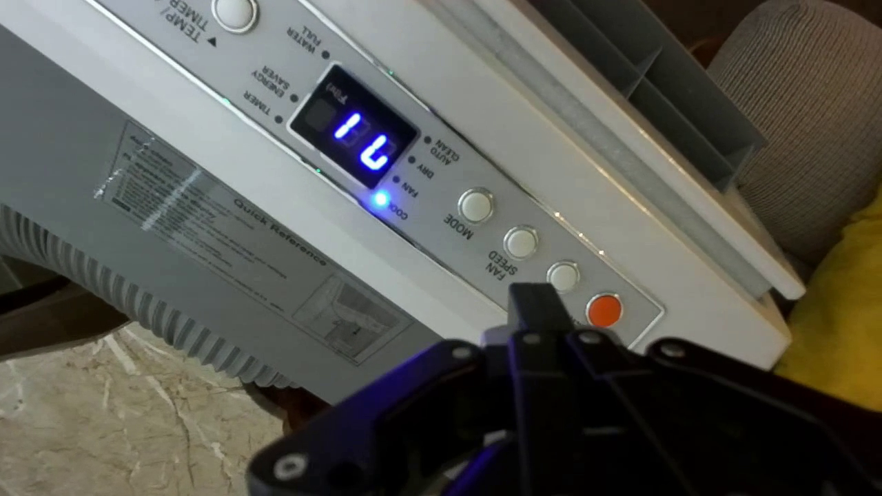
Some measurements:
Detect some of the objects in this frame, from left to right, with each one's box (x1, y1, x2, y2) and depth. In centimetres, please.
- white portable air conditioner: [0, 0, 803, 402], 20.1 cm
- gray corrugated hose: [0, 204, 295, 387], 45.5 cm
- beige ribbed cushion: [709, 0, 882, 265], 50.8 cm
- yellow cushion: [776, 191, 882, 411], 51.2 cm

